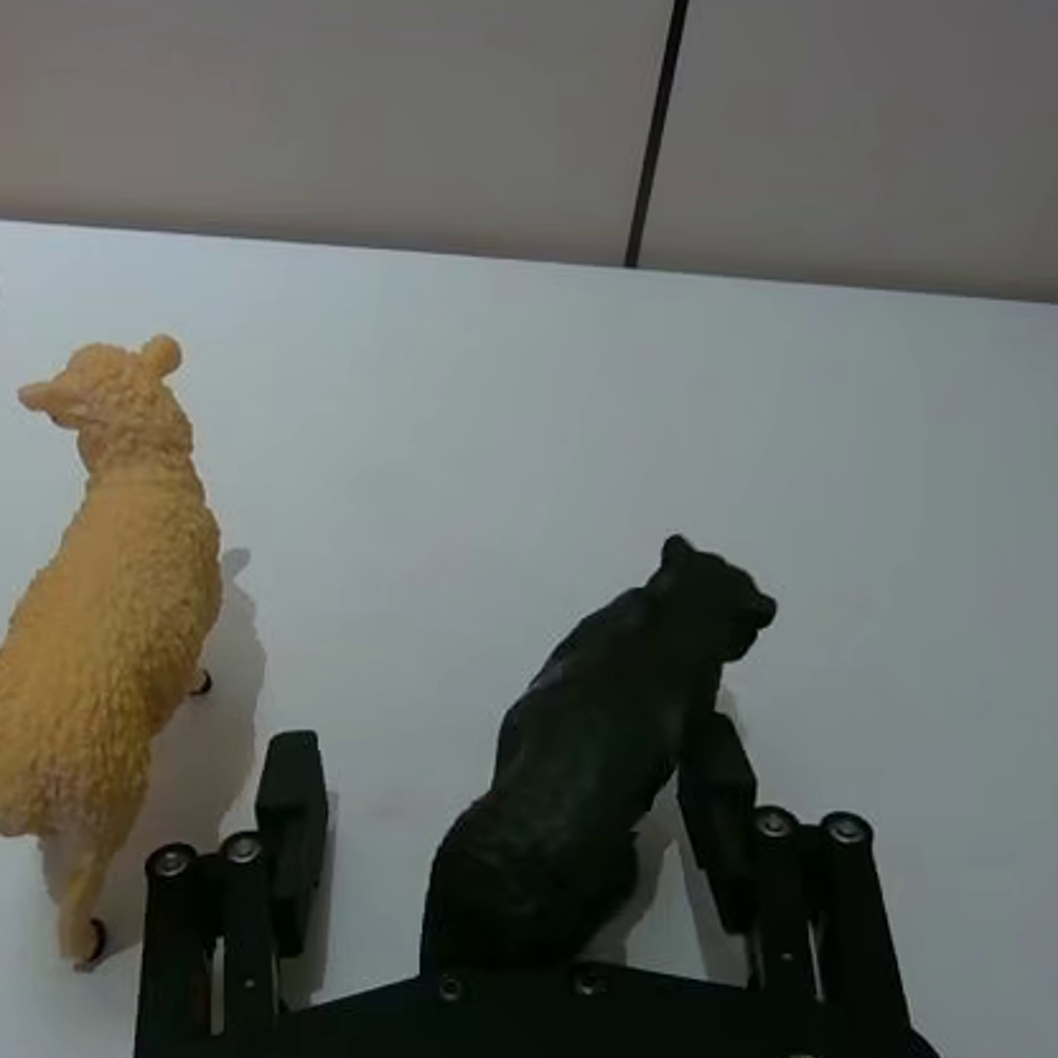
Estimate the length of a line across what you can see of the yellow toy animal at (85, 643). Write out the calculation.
Actual size ≈ 2.8 cm
Opposite edges: (7, 627), (196, 666)
Size in pixels = √((196 - 7)² + (666 - 627)²) = 193 px
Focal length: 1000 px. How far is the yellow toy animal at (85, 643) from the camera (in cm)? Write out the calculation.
Depth = focal length × actual size / size in pixels = 1000 × 2.8 / 193 = 14.5 cm
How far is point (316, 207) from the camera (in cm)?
34.9
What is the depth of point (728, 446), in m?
0.29
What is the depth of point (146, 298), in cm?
30.9
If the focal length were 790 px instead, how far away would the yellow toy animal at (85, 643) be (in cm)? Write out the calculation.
Depth = focal length × actual size / size in pixels = 790 × 2.8 / 193 = 11.5 cm
